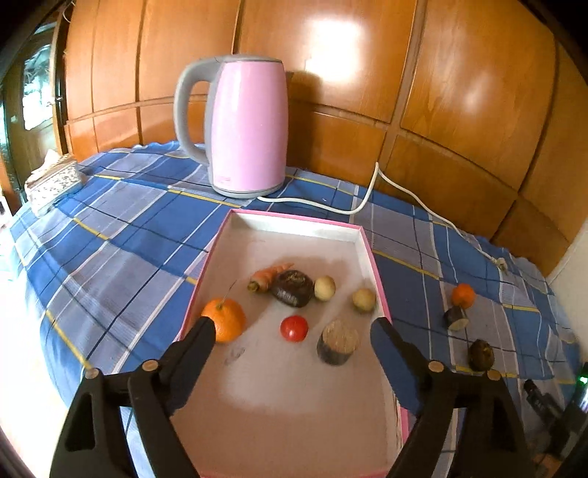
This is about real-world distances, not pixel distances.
What's the spatial distance between the spot at pixel 461,273 and the spot at pixel 113,179?
Answer:
0.767 m
How far away from the viewer does the spot at pixel 114,306 sit?
Answer:
0.188 m
What's the camera's distance to the spot at pixel 319,350?
Answer:
0.185 m
What's the depth of the spot at pixel 306,432 in this frame?
Answer:
0.138 m
Report the depth value at the spot at pixel 301,290.
Answer:
0.216 m
